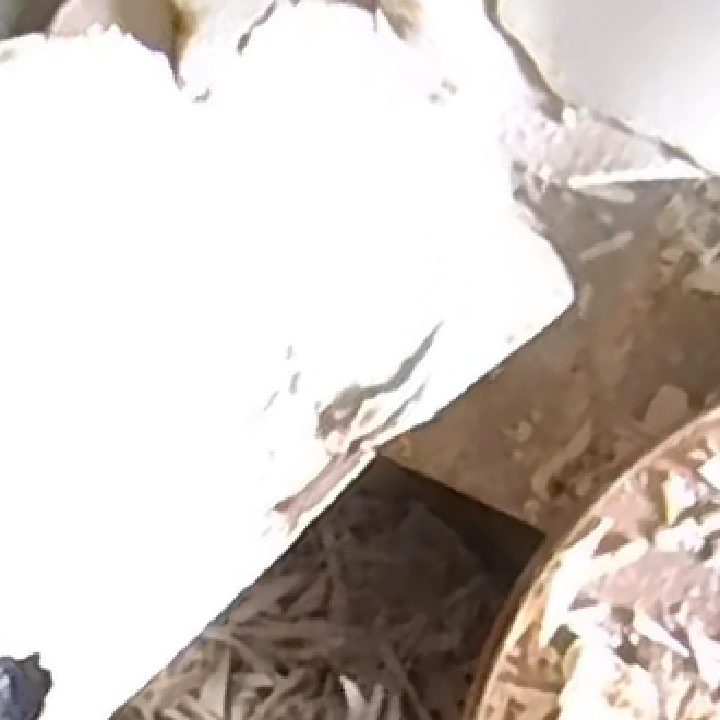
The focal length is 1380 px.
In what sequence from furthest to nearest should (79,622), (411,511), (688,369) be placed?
(411,511) > (688,369) > (79,622)

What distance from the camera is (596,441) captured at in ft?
1.500

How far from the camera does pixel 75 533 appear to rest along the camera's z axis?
33.3 cm

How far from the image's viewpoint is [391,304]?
0.340m

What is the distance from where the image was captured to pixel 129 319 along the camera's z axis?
336 millimetres

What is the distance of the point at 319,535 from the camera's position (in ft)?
2.418

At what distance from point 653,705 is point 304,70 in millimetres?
221

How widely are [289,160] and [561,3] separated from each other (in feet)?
0.558

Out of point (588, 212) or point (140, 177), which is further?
point (588, 212)

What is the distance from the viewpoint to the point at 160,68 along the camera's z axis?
326mm

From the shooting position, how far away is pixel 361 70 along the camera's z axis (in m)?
0.335

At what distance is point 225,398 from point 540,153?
16.7 centimetres

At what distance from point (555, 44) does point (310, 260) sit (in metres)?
0.165

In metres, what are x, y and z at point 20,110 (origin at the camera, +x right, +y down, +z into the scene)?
(-0.080, -0.058, 0.326)

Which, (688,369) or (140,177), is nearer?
(140,177)

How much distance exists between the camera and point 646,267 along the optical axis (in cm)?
47.7

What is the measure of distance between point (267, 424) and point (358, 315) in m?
0.035

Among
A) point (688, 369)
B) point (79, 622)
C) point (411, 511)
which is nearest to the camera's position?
point (79, 622)

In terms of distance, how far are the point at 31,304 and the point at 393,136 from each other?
96 mm

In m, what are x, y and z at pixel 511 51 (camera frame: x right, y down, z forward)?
(0.049, -0.100, 0.464)

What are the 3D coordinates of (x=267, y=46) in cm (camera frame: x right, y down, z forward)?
(-2.2, -7.3, 32.9)

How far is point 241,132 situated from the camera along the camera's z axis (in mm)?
333
